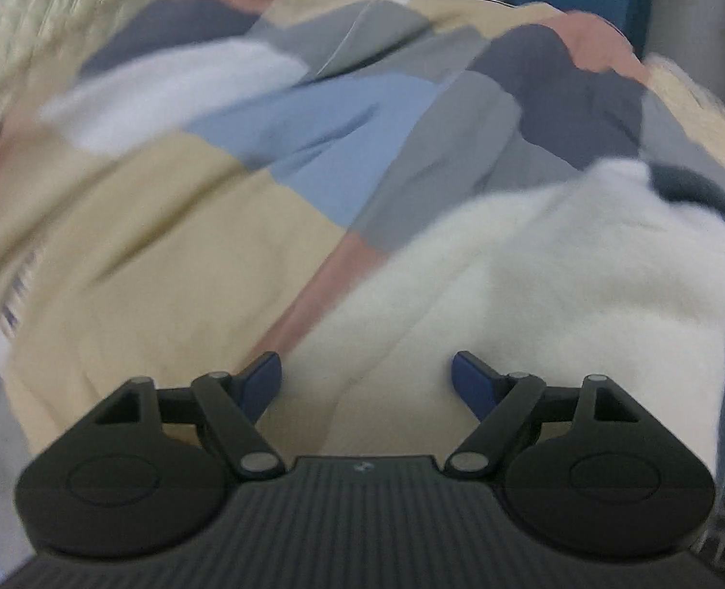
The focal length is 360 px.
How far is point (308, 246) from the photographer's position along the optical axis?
212 millimetres

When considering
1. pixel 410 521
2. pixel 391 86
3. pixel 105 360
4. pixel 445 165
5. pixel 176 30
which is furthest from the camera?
pixel 176 30

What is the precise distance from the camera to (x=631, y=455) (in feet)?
0.16

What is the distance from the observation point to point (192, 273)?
0.21m

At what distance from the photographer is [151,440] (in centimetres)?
5.7

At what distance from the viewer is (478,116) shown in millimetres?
251

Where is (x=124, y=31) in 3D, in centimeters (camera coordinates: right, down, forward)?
(-34.5, -37.0, 32.1)

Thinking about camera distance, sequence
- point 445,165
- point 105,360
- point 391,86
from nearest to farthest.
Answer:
point 105,360
point 445,165
point 391,86

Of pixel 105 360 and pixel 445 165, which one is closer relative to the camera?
pixel 105 360

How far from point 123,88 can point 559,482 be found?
0.38 meters

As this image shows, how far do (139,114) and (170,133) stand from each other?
0.04 m

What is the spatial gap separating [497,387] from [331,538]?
0.241 feet

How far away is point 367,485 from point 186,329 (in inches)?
6.77

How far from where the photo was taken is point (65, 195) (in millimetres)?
213

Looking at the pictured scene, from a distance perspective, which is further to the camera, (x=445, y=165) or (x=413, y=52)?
(x=413, y=52)

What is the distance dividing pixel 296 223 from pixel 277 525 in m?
0.20

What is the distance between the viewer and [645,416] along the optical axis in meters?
0.06

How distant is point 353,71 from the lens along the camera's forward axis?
0.29 meters

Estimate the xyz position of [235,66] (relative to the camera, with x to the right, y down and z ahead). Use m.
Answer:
(-0.120, -0.211, 0.270)

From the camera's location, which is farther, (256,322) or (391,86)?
(391,86)

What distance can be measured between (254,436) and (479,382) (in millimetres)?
73

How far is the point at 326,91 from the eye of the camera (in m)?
0.28

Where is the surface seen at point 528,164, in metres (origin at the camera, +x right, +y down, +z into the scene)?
(0.124, -0.096, 0.235)
